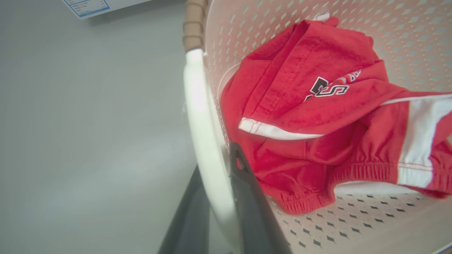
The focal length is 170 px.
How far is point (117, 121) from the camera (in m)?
0.385
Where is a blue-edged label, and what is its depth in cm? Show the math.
Location: (82, 10)
Opposite edges: (71, 8), (109, 8)
Size in the image = 109 − 71 = 38 px
Real size ≈ 7.6 cm
Distance from the camera = focal length × real size / size in the image = 170 × 7.6 / 38 = 34.0 cm
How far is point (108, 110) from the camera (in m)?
0.384
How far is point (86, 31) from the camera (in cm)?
38.5
